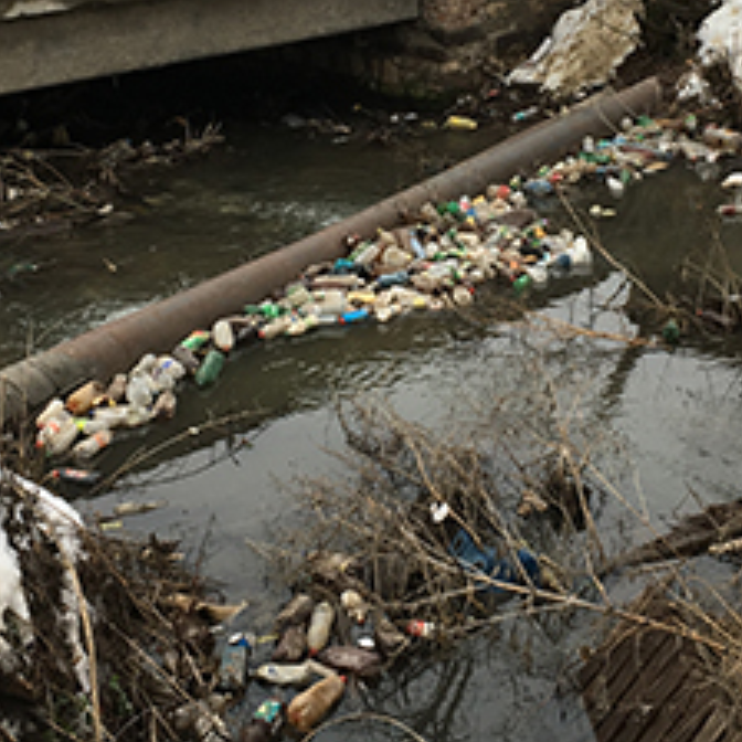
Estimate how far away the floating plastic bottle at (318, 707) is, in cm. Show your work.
Edges: (289, 727), (341, 676)
True size ≈ 24.5 cm
Size in the image = √((341 − 289)² + (727 − 676)²) = 73 px
Focal length ≈ 1310 px
Distance from the camera = focal length × true size / size in the image = 1310 × 24.5 / 73 = 439.7 cm
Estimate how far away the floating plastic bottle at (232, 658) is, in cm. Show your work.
Edges: (240, 631), (231, 692)
True size ≈ 21.6 cm
Size in the image = √((240 − 231)² + (692 − 631)²) = 62 px
Distance from the camera = focal length × true size / size in the image = 1310 × 21.6 / 62 = 456.4 cm
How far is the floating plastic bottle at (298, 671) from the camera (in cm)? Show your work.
Edges: (252, 675), (335, 672)
True size ≈ 29.0 cm
Size in the image = √((335 − 252)² + (675 − 672)²) = 83 px
Distance from the camera = focal length × true size / size in the image = 1310 × 29.0 / 83 = 457.7 cm
